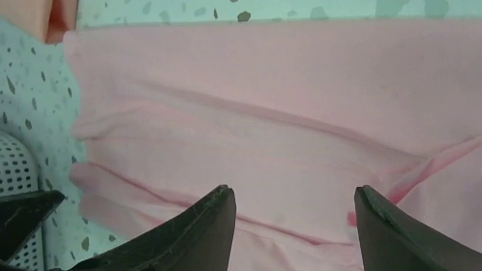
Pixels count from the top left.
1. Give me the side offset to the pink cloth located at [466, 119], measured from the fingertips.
4 in right
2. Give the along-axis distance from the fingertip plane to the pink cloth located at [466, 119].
around 3 in
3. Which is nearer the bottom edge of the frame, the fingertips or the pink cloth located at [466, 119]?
the fingertips
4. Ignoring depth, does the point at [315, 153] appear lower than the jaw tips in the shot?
no
